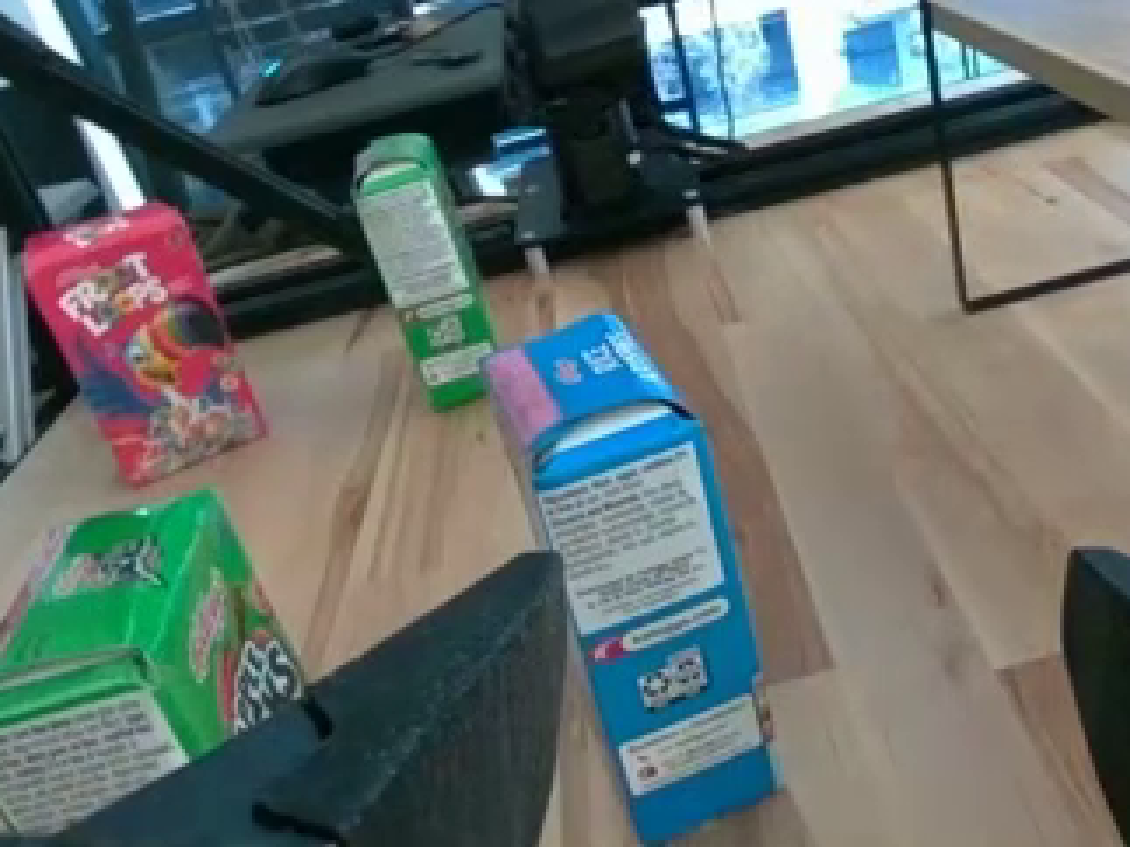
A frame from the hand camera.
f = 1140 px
Looking at the picture, what's the actual width of the green cereal box near [407, 218], in centimetres?
Roughly 4.4 cm.
How far does the green cereal box near [407, 218] lie from the point of view of this shot, in centimetres?
Roughly 53.7 cm.
Work out how long the green cereal box near [407, 218] is. Report lengths in centimetres.
Roughly 13.7 cm.
